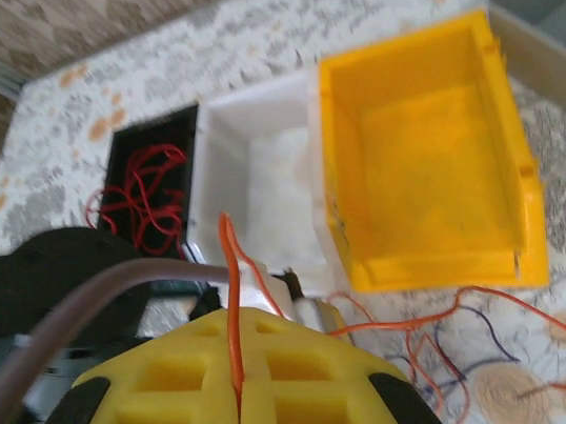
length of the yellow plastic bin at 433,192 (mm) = 180
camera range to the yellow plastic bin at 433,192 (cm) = 32.3
